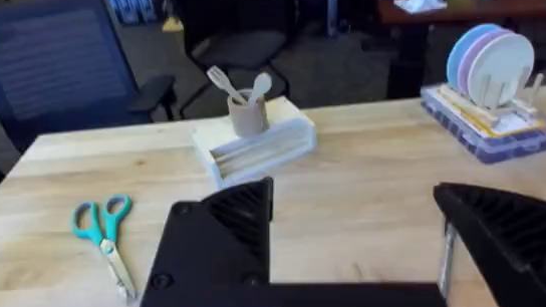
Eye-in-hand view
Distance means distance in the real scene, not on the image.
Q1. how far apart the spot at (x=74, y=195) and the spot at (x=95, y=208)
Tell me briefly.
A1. 6 cm or so.

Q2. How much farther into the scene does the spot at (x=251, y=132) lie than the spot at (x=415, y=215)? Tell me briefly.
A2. Around 10 cm deeper.

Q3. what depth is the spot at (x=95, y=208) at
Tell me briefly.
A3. Approximately 53 cm.

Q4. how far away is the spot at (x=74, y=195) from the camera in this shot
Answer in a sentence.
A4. The spot at (x=74, y=195) sits about 56 cm away.

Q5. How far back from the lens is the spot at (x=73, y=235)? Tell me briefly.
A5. Approximately 50 cm.

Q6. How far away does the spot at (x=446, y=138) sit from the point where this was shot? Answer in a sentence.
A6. Its depth is about 58 cm.

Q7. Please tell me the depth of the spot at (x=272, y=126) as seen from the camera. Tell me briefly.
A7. 59 cm from the camera.

